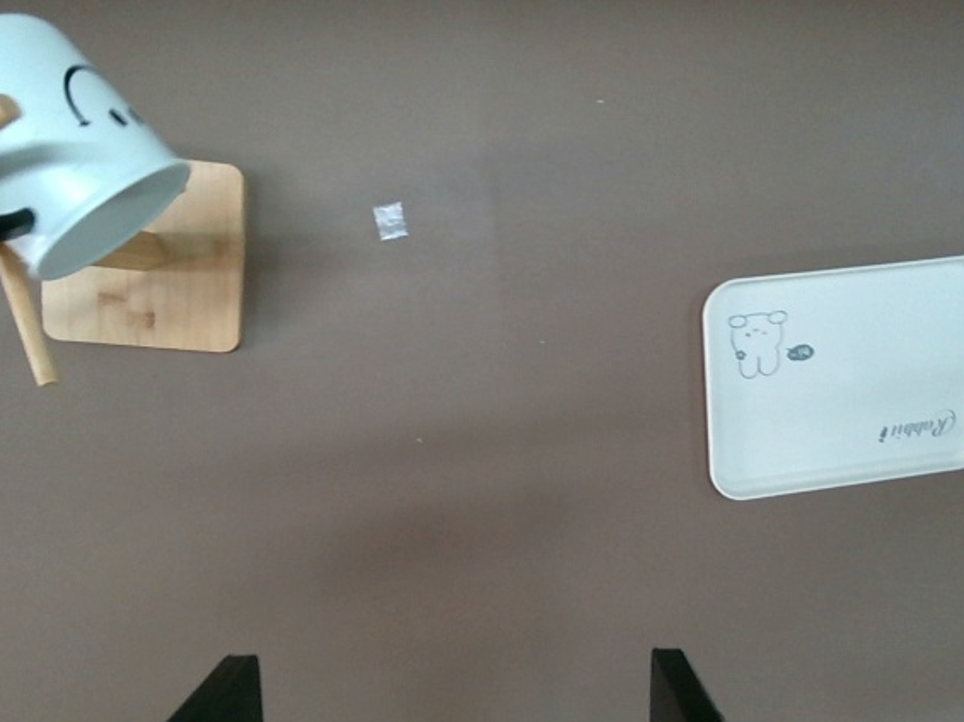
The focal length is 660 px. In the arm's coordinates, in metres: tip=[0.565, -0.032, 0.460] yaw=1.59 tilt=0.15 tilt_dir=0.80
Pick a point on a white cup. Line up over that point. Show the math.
White cup: at (81, 174)
Spot straight below the gripper: (439, 391)
Offset right in the picture ≈ -0.158 m
Offset up in the picture ≈ 0.147 m
Picture right, in the arm's axes = (cos(yaw), sin(yaw)) = (cos(1.59), sin(1.59)) = (-0.019, 1.000)
Picture up, in the arm's axes = (-sin(yaw), cos(yaw)) = (-1.000, -0.019)
Move = offset right * picture right + offset up * picture up = -0.158 * (-0.019, 1.000) + 0.147 * (-1.000, -0.019) = (-0.144, -0.161) m
Target = tip + move = (0.565, -0.032) + (-0.144, -0.161) = (0.421, -0.193) m
Distance to move = sqrt((-0.144)^2 + (-0.161)^2) = 0.216 m
Lined up already (within 0.02 m)? 0.216 >= 0.02, so no
